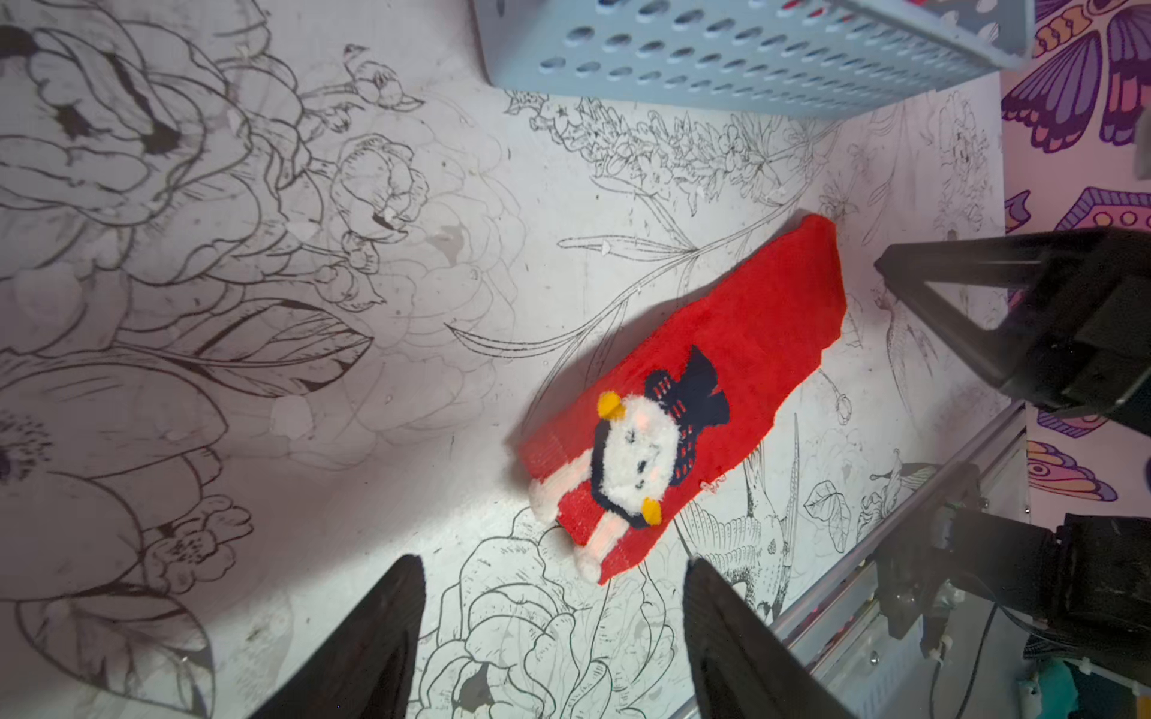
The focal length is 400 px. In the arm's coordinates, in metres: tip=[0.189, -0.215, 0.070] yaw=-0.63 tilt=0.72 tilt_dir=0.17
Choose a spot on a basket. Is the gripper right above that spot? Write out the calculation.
Basket: pixel (817, 58)
Going straight down, the gripper lands at: (469, 503)
Offset right in the picture ≈ 0.124 m
Offset up in the picture ≈ 0.164 m
Picture right, in the arm's axes = (cos(yaw), sin(yaw)) = (cos(-0.63), sin(-0.63)) = (0.808, -0.589)
Picture up, in the arm's axes = (-sin(yaw), cos(yaw)) = (0.589, 0.808)
Move = offset right × picture right + offset up × picture up = 0.124 × (0.808, -0.589) + 0.164 × (0.589, 0.808) = (0.197, 0.059) m
Goal = tip + move = (0.189, -0.215) + (0.197, 0.059) = (0.386, -0.156) m
Distance to move = √(0.197² + 0.059²) = 0.206 m
Lined up (within 0.02 m)? 0.206 ≥ 0.02, so no
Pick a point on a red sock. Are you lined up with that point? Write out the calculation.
Red sock: pixel (677, 413)
Going straight down, the gripper lands at: (469, 503)
Offset right in the picture ≈ 0.089 m
Offset up in the picture ≈ 0.027 m
Picture right, in the arm's axes = (cos(yaw), sin(yaw)) = (cos(-0.63), sin(-0.63)) = (0.808, -0.589)
Picture up, in the arm's axes = (-sin(yaw), cos(yaw)) = (0.589, 0.808)
Move = offset right × picture right + offset up × picture up = 0.089 × (0.808, -0.589) + 0.027 × (0.589, 0.808) = (0.088, -0.031) m
Goal = tip + move = (0.189, -0.215) + (0.088, -0.031) = (0.277, -0.246) m
Distance to move = √(0.088² + (-0.031)²) = 0.093 m
Lined up (within 0.02 m)? 0.093 ≥ 0.02, so no
